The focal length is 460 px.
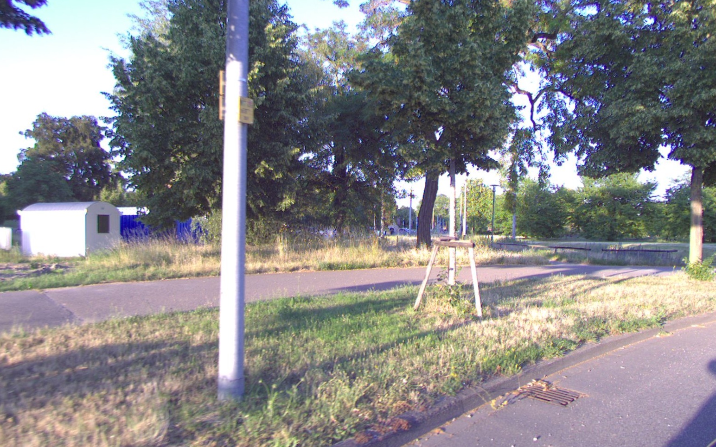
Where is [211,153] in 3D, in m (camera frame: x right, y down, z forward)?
(-4.38, -2.00, 13.57)

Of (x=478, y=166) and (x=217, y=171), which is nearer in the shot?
(x=478, y=166)

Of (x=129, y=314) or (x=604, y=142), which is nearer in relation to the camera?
(x=129, y=314)

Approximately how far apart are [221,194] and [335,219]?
13.8 metres

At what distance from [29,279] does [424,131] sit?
386 inches

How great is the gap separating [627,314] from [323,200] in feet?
78.4

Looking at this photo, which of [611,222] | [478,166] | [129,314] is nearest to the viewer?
[129,314]

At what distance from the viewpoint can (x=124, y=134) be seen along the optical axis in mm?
12967

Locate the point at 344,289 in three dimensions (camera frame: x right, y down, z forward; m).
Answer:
(-0.31, 1.43, 10.38)

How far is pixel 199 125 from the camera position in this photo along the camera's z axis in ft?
43.9

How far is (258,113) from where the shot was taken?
366 centimetres

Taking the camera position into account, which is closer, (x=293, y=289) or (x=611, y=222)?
(x=293, y=289)

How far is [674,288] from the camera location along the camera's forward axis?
1122 centimetres

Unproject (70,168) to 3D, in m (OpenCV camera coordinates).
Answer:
(-40.87, -7.53, 63.99)

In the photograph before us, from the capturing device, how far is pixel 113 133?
12786 millimetres

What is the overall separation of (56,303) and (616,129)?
1387 centimetres

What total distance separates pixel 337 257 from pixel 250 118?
39.9ft

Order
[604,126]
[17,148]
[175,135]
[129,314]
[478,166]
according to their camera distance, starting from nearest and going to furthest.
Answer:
[129,314], [478,166], [175,135], [604,126], [17,148]

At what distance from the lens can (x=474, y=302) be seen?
795cm

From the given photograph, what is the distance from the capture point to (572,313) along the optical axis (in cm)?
777

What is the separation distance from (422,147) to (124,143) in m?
11.2

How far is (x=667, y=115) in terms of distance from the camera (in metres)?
11.5

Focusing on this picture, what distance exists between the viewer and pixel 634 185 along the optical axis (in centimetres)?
5581
